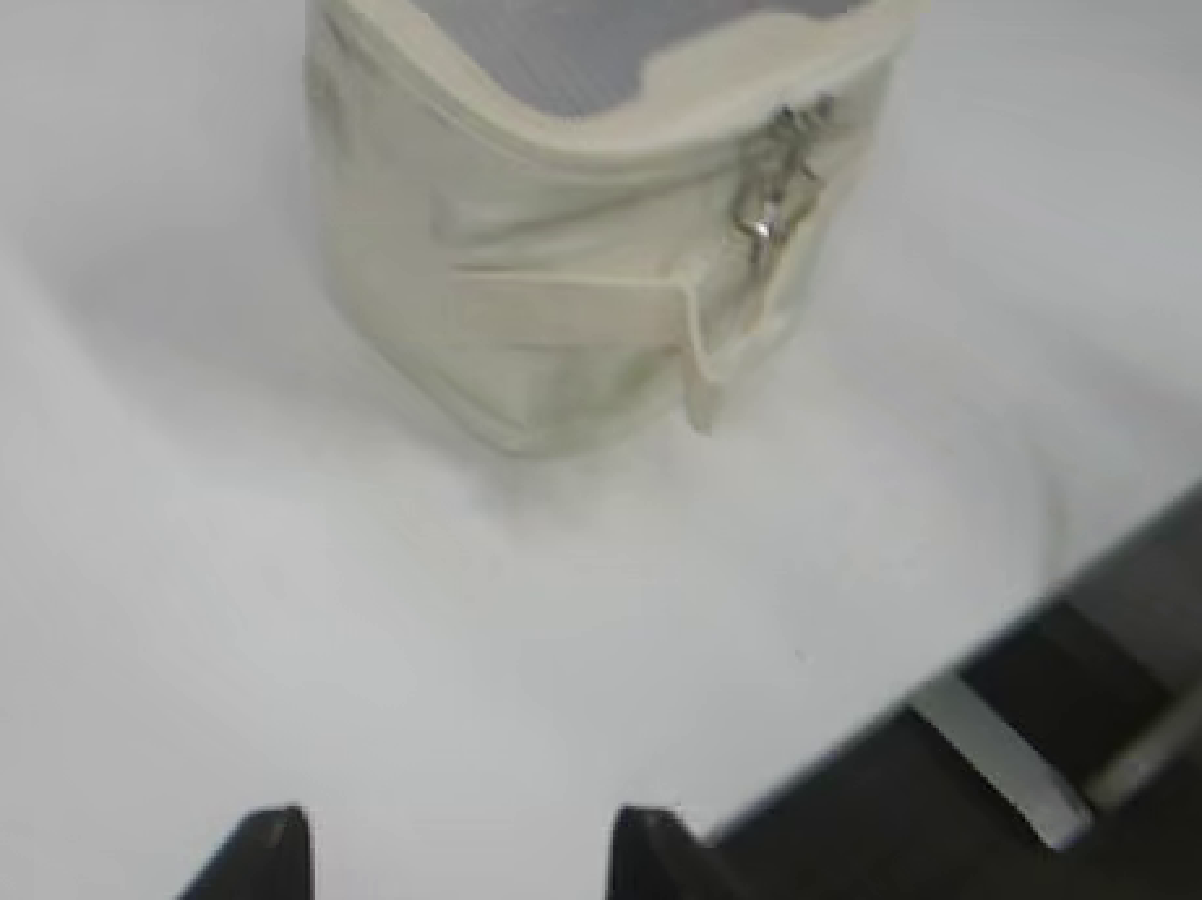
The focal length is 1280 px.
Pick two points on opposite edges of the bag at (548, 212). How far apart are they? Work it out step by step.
True span ≈ 17.7 cm
Endpoints: (322, 212), (833, 212)
Apparent span = 833 - 322 = 511 px
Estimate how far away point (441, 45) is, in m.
0.370
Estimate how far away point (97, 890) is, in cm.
36.3
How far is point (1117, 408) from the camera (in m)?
0.486
